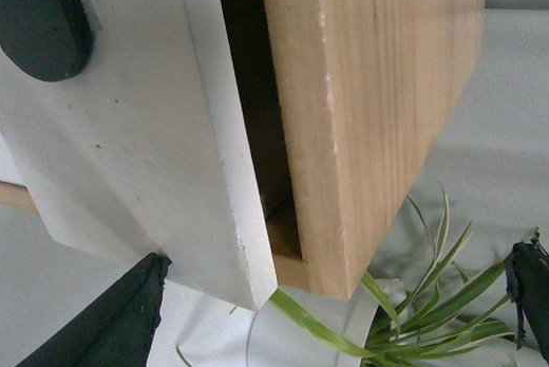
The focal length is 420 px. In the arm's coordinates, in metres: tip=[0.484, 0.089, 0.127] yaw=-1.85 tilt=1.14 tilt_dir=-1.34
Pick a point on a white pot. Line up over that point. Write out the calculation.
White pot: pixel (290, 366)
Going straight down, the gripper lands at: (318, 257)
Error right in the picture ≈ 0.257 m, ignoring height (the point only appears left of the landing spot because of the viewpoint)
Error up in the picture ≈ -0.190 m
Picture right, in the arm's axes = (cos(yaw), sin(yaw)) = (cos(-1.85), sin(-1.85)) = (-0.276, -0.961)
Picture up, in the arm's axes = (-sin(yaw), cos(yaw)) = (0.961, -0.276)
Move = error right × picture right + error up × picture up = 0.257 × (-0.276, -0.961) + (-0.190) × (0.961, -0.276) = (-0.254, -0.195) m
Goal = tip + move = (0.484, 0.089) + (-0.254, -0.195) = (0.230, -0.106) m
Length of the move = √((-0.254)² + (-0.195)²) = 0.320 m
Lined up already (within 0.02 m)? 0.320 ≥ 0.02, so no
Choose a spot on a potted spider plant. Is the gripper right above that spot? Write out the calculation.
Potted spider plant: pixel (413, 358)
Going straight down, the gripper lands at: (318, 257)
Error right in the picture ≈ 0.323 m
Error up in the picture ≈ -0.187 m
Picture right, in the arm's axes = (cos(yaw), sin(yaw)) = (cos(-1.85), sin(-1.85)) = (-0.276, -0.961)
Picture up, in the arm's axes = (-sin(yaw), cos(yaw)) = (0.961, -0.276)
Move = error right × picture right + error up × picture up = 0.323 × (-0.276, -0.961) + (-0.187) × (0.961, -0.276) = (-0.269, -0.259) m
Goal = tip + move = (0.484, 0.089) + (-0.269, -0.259) = (0.215, -0.170) m
Length of the move = √((-0.269)² + (-0.259)²) = 0.373 m
Lined up (within 0.02 m)? 0.373 ≥ 0.02, so no
